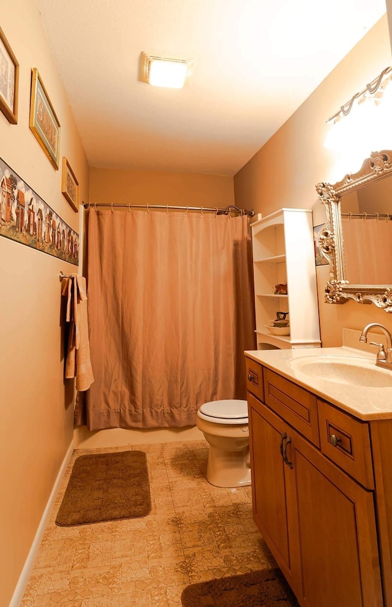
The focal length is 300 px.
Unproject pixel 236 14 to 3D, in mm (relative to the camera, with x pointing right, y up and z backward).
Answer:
(186, 1337, -1409)

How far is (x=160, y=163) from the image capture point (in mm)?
2896

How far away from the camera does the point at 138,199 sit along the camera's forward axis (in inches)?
120

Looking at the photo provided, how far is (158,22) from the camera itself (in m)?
1.45

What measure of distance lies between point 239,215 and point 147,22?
176 cm

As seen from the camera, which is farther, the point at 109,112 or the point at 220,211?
the point at 220,211

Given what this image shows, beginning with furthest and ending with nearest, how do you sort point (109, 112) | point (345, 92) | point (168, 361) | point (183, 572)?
point (168, 361), point (109, 112), point (345, 92), point (183, 572)

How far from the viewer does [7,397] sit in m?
1.06

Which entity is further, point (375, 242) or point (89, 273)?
point (89, 273)

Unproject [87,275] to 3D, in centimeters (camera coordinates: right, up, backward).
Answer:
(-89, 23, -250)

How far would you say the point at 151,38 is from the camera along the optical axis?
1.53 m

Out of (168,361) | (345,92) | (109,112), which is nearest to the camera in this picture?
(345,92)

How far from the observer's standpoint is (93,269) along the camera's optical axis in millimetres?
2471

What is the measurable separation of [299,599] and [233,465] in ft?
2.94

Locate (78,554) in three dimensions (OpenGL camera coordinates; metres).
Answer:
(-0.54, -1.14, -1.39)

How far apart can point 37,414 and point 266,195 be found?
2.22 meters

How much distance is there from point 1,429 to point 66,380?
1.11 m

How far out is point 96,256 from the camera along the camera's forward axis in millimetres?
2488

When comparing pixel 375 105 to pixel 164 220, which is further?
pixel 164 220

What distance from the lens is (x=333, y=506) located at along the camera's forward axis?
84 cm

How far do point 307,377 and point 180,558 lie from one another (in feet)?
3.40

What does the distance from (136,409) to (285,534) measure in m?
1.60

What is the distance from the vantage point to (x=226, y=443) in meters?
1.85
